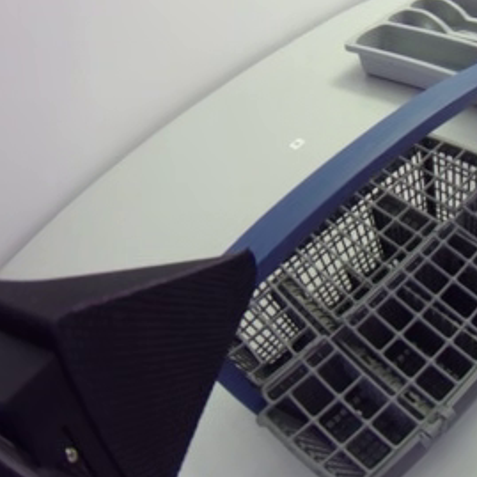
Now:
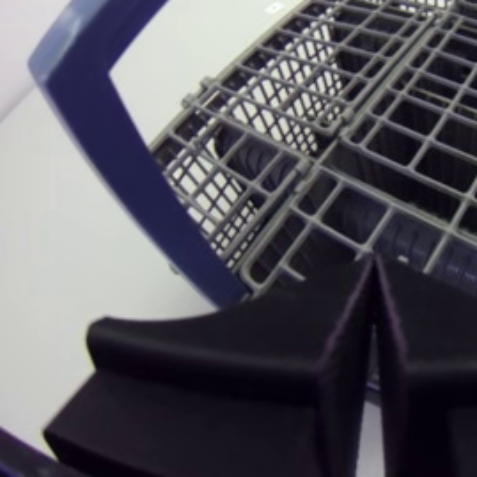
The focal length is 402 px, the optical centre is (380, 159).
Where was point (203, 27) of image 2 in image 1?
[236, 159]
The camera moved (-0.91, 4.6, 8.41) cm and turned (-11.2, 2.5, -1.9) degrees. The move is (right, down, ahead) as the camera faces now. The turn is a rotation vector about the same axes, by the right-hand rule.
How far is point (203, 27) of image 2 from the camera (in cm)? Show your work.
In image 1: (236, 159)
Lens distortion: too large to triangulate
Depth ≈ 41.9 cm
